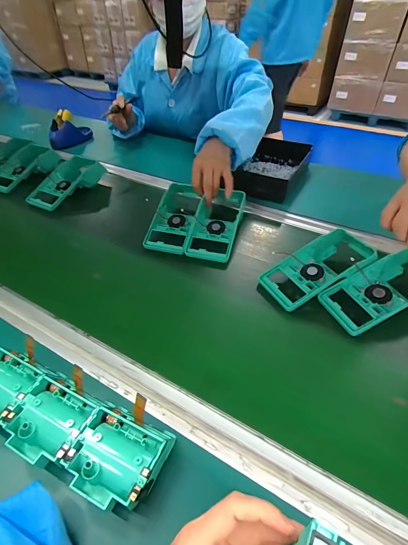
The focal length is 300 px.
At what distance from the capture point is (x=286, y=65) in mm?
1695

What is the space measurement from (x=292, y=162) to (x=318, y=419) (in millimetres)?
668

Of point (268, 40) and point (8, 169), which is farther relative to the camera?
point (268, 40)

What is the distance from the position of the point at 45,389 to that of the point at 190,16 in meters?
0.874

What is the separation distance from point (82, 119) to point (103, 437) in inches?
38.16

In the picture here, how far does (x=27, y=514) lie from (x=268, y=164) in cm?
80.4

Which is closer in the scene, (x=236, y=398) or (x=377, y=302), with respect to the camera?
(x=377, y=302)

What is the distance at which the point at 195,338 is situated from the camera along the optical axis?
75.9cm

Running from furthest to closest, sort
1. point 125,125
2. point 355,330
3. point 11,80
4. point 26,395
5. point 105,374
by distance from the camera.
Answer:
1. point 11,80
2. point 125,125
3. point 355,330
4. point 105,374
5. point 26,395

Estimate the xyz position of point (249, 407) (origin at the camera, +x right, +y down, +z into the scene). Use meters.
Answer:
(0.117, 0.342, 0.774)

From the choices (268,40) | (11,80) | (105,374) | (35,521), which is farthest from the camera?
(268,40)

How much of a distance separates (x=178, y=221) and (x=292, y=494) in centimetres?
44.6

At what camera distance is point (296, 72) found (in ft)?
5.834

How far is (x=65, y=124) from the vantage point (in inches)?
35.33

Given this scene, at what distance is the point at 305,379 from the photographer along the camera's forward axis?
780mm

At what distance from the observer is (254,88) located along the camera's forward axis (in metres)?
0.722

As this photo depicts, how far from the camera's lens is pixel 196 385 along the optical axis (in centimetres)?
76.3

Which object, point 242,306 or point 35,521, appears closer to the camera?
point 35,521

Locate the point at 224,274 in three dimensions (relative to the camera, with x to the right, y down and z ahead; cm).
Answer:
(4.9, 0.6, 73.7)

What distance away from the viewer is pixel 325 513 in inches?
10.48

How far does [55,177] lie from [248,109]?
465 millimetres

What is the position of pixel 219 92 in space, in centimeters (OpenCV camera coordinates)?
(4.4, -49.2, 83.4)

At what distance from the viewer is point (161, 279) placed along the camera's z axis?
2.253 feet
